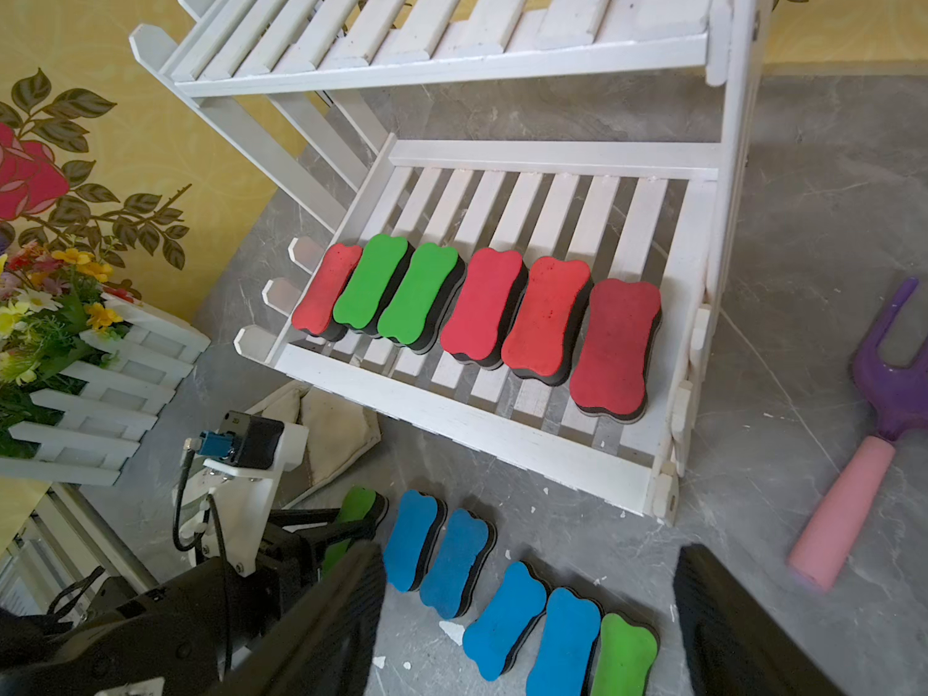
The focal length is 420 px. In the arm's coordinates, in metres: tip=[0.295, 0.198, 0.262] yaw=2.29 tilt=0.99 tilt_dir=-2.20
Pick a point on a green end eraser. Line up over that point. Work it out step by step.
Green end eraser: pixel (379, 273)
Spot straight below the gripper: (633, 566)
Gap right in the image ~ -0.144 m
Gap up in the image ~ 0.173 m
Image right, in the arm's axes = (cos(yaw), sin(yaw)) = (cos(2.29), sin(2.29)) = (-0.659, 0.752)
Image up, in the arm's axes = (-sin(yaw), cos(yaw)) = (-0.752, -0.659)
Move = gap right * image right + gap up * image up = -0.144 * (-0.659, 0.752) + 0.173 * (-0.752, -0.659) = (-0.035, -0.222) m
New position = tip + move = (0.295, 0.198) + (-0.035, -0.222) = (0.260, -0.024) m
Length of the move = sqrt((-0.035)**2 + (-0.222)**2) = 0.225 m
Lined up before moving (within 0.02 m)? 0.225 >= 0.02, so no
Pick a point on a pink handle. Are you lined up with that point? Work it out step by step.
Pink handle: pixel (819, 555)
Spot straight below the gripper: (633, 566)
Gap right in the image ~ 0.117 m
Gap up in the image ~ 0.006 m
Image right, in the arm's axes = (cos(yaw), sin(yaw)) = (cos(2.29), sin(2.29)) = (-0.659, 0.752)
Image up, in the arm's axes = (-sin(yaw), cos(yaw)) = (-0.752, -0.659)
Move = gap right * image right + gap up * image up = 0.117 * (-0.659, 0.752) + 0.006 * (-0.752, -0.659) = (-0.082, 0.084) m
New position = tip + move = (0.295, 0.198) + (-0.082, 0.084) = (0.213, 0.282) m
Length of the move = sqrt((-0.082)**2 + 0.084**2) = 0.117 m
Lined up (within 0.02 m)? 0.117 >= 0.02, so no
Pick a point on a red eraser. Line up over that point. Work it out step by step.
Red eraser: pixel (609, 391)
Spot straight below the gripper: (633, 566)
Gap right in the image ~ 0.011 m (measured in the arm's xy plane; from this camera angle, the point appears left of the landing spot)
Gap up in the image ~ 0.074 m
Image right, in the arm's axes = (cos(yaw), sin(yaw)) = (cos(2.29), sin(2.29)) = (-0.659, 0.752)
Image up, in the arm's axes = (-sin(yaw), cos(yaw)) = (-0.752, -0.659)
Move = gap right * image right + gap up * image up = 0.011 * (-0.659, 0.752) + 0.074 * (-0.752, -0.659) = (-0.063, -0.040) m
New position = tip + move = (0.295, 0.198) + (-0.063, -0.040) = (0.232, 0.158) m
Length of the move = sqrt((-0.063)**2 + (-0.040)**2) = 0.075 m
Lined up before moving (within 0.02 m)? 0.075 >= 0.02, so no
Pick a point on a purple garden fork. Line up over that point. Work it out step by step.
Purple garden fork: pixel (909, 401)
Spot straight below the gripper: (633, 566)
Gap right in the image ~ 0.199 m
Gap up in the image ~ 0.095 m
Image right, in the arm's axes = (cos(yaw), sin(yaw)) = (cos(2.29), sin(2.29)) = (-0.659, 0.752)
Image up, in the arm's axes = (-sin(yaw), cos(yaw)) = (-0.752, -0.659)
Move = gap right * image right + gap up * image up = 0.199 * (-0.659, 0.752) + 0.095 * (-0.752, -0.659) = (-0.203, 0.087) m
New position = tip + move = (0.295, 0.198) + (-0.203, 0.087) = (0.092, 0.285) m
Length of the move = sqrt((-0.203)**2 + 0.087**2) = 0.221 m
Lined up before moving (within 0.02 m)? 0.221 >= 0.02, so no
